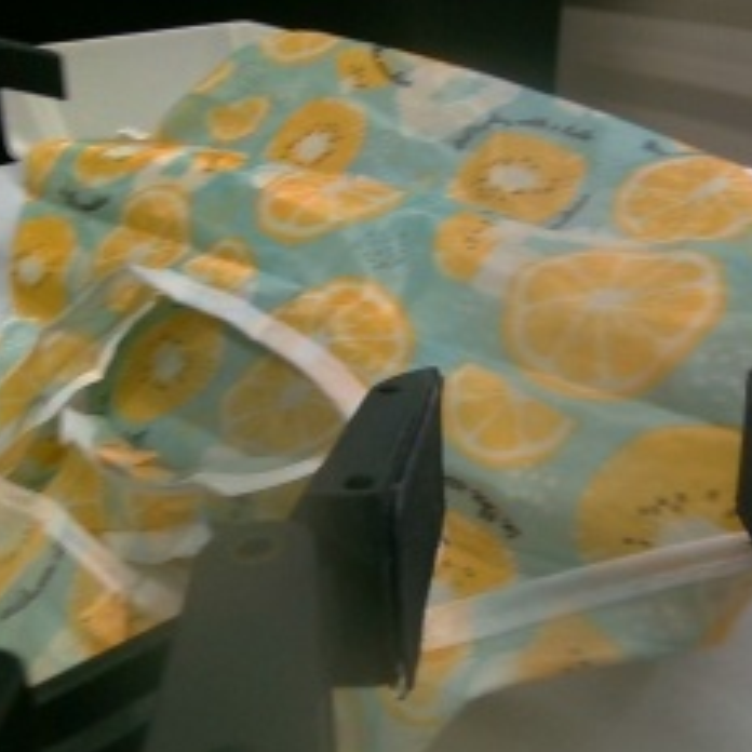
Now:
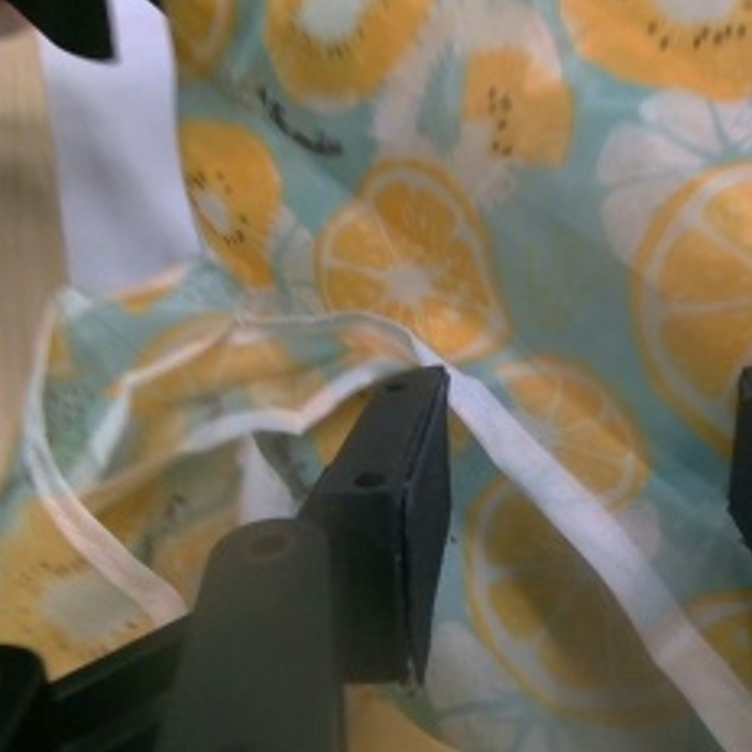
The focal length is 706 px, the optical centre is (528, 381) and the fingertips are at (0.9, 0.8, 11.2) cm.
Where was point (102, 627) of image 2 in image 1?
[10, 539]
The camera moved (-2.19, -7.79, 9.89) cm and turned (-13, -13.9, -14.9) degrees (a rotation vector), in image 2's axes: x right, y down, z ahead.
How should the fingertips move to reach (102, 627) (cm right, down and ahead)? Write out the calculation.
In image 1: (10, 539)
Lens distortion: small
Corrected for the turn = (10, 539) rotated by (13, 13.9, 14.9) degrees = (238, 269)
Shift in y = 269 - 627 = -358 px
Pixels from centre = 269 - 381 = -112 px
Depth = (focal length * move down - pixels from centre * move ahead) / shift = (706 * (-7.79) - (-112) * 9.89) / (-358) = (-5499.74 - (-1107.68)) / (-358) = -4392.06 / (-358) = 12.3 cm
Right of the camera = (x - centre x) * depth / focal length = (102 - 528) * 12.3 / 706 = -7.4 cm
Down from the camera = (y - centre y) * depth / focal length = (627 - 381) * 12.3 / 706 = 4.3 cm
From the fingertips = (right, down, depth) - fingertips = (-7.4, 4.3, 12.3) - (0.9, 0.8, 11.2) = (-8.3, 3.5, 1.1) cm
Between the fingers? no
